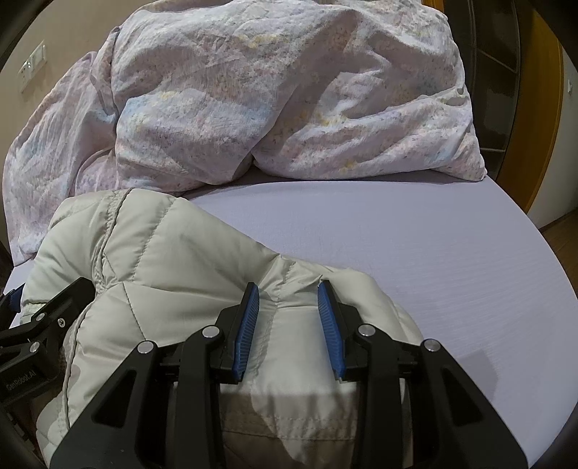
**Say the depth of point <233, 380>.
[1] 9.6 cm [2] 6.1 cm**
2

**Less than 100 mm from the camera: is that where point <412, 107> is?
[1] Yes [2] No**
2

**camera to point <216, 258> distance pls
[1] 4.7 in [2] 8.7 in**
1

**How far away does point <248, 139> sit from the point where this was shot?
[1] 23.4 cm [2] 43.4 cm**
1

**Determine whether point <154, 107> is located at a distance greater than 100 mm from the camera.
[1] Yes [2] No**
1

